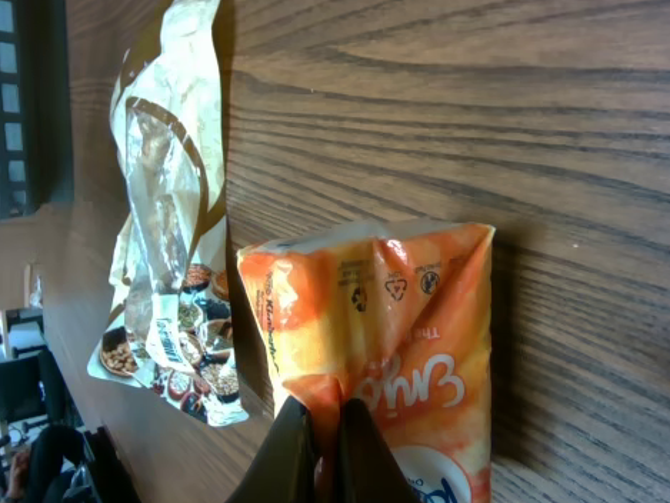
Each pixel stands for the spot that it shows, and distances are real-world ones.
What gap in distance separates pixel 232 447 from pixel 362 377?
0.20 metres

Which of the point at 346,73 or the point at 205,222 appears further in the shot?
the point at 205,222

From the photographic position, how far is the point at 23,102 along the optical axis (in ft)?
1.46

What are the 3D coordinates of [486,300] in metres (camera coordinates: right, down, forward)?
(0.034, 0.011, 0.104)

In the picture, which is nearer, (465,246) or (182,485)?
(465,246)

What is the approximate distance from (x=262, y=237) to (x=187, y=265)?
41 millimetres

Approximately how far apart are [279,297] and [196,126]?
15.7cm

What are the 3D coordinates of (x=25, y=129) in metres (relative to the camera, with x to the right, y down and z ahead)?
(-0.305, -0.120, 0.451)

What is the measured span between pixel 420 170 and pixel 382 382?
0.219 ft

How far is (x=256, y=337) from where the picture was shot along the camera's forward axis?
220 millimetres

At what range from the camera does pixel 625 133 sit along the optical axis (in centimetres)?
9.3

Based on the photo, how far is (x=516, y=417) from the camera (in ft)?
0.39

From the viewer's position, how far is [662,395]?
9.3 cm

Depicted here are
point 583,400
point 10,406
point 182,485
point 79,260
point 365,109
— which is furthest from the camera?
point 10,406

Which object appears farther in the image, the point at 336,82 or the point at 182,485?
the point at 182,485

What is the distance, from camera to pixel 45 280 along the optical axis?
2.481 ft

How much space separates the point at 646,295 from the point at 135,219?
0.22 meters

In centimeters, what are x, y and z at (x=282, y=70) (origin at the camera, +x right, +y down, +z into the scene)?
(-2.1, -7.1, 18.2)

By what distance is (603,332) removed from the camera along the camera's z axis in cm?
10.0

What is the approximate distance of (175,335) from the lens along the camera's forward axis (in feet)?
0.70

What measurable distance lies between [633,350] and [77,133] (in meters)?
0.51

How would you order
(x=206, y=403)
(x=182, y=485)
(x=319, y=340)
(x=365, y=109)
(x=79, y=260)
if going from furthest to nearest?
(x=79, y=260) → (x=182, y=485) → (x=206, y=403) → (x=365, y=109) → (x=319, y=340)

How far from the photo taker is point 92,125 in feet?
1.37
